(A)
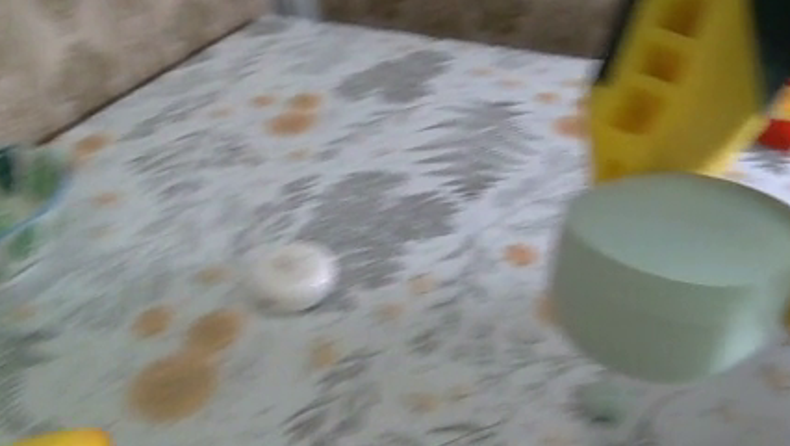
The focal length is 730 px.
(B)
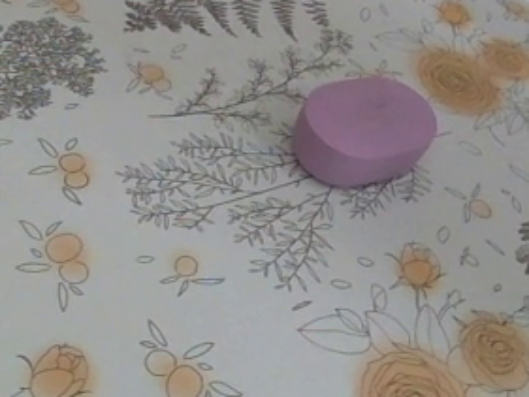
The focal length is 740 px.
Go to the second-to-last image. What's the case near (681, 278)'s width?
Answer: 0.043 m
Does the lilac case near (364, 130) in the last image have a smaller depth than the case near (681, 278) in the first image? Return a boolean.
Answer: false
